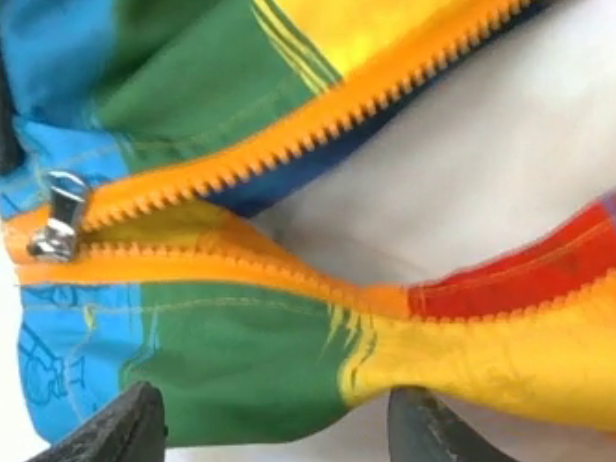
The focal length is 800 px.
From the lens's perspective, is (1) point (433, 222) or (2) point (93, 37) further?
(1) point (433, 222)

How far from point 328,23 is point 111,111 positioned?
56 millimetres

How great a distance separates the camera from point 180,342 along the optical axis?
181mm

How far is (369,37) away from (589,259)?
0.075m

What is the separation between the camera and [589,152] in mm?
203

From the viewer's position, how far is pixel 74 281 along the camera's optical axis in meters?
0.193

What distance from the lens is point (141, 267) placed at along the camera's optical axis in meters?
0.189

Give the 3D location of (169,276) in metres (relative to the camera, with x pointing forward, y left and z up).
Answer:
(0.187, 0.032, -0.011)

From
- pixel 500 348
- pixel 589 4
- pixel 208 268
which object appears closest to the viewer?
pixel 500 348

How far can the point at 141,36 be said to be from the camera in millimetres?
197

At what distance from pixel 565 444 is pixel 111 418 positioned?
155 millimetres

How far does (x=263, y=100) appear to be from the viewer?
19.7cm

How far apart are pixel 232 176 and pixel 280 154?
1.3 cm

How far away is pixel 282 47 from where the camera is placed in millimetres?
196

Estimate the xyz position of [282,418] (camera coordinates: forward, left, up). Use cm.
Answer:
(17.5, 0.6, -4.2)

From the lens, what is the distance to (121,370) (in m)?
0.186

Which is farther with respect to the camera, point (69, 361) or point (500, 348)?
point (69, 361)

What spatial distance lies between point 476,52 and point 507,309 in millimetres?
72

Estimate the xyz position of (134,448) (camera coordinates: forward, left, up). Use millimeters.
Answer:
(117, 26, -33)

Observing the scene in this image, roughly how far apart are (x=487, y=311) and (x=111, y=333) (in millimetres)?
92

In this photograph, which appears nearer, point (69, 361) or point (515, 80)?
point (69, 361)

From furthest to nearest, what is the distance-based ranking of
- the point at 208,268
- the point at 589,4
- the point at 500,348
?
the point at 589,4 → the point at 208,268 → the point at 500,348

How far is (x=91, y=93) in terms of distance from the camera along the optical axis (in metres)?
0.195
